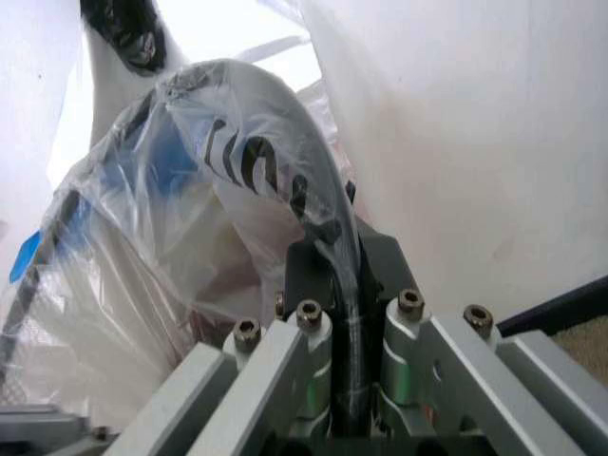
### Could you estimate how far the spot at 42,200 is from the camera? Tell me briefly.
About 0.396 metres from the camera.

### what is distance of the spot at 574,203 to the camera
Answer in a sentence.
Its depth is about 0.394 metres.

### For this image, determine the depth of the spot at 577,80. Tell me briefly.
Roughly 0.342 metres.

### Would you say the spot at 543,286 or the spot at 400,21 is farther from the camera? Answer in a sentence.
The spot at 543,286 is deeper.

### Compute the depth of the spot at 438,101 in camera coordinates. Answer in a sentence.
The camera is 0.350 metres from the spot at 438,101.

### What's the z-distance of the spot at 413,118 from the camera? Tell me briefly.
Estimated at 0.356 metres.

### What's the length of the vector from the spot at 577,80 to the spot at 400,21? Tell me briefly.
Approximately 0.209 metres.

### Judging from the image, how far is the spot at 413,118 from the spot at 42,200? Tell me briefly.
Roughly 0.472 metres in a straight line.

